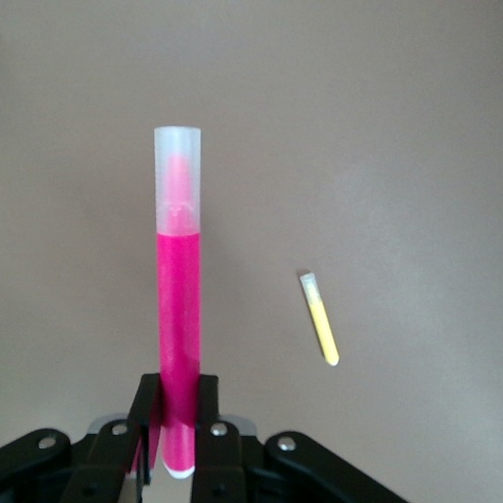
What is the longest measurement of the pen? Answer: Around 12.5 centimetres, longest side.
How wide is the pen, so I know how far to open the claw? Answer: Around 1.4 centimetres across.
